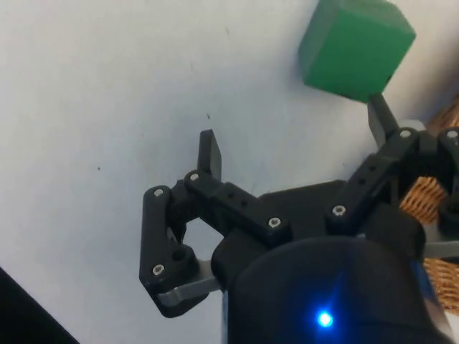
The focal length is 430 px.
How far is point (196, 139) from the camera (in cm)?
36.3
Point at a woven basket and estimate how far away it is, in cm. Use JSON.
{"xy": [421, 201], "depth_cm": 37.6}
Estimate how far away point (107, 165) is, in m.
0.385
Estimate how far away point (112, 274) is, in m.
0.486
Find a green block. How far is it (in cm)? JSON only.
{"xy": [356, 42], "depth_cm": 25.2}
